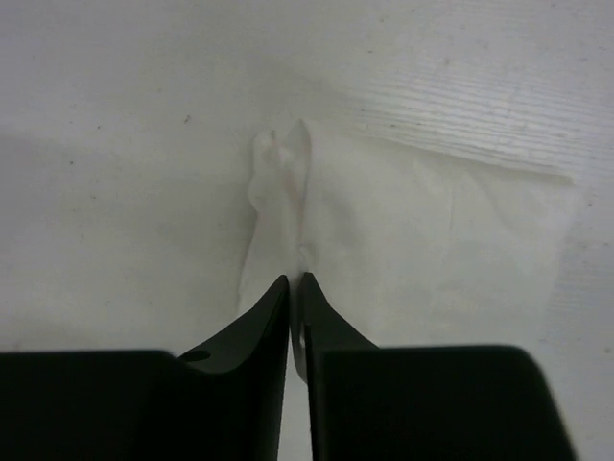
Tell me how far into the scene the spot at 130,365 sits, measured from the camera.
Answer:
1.3 inches
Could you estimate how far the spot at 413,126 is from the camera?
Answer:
8.3 inches
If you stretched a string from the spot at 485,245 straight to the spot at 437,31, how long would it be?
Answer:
4.7 inches
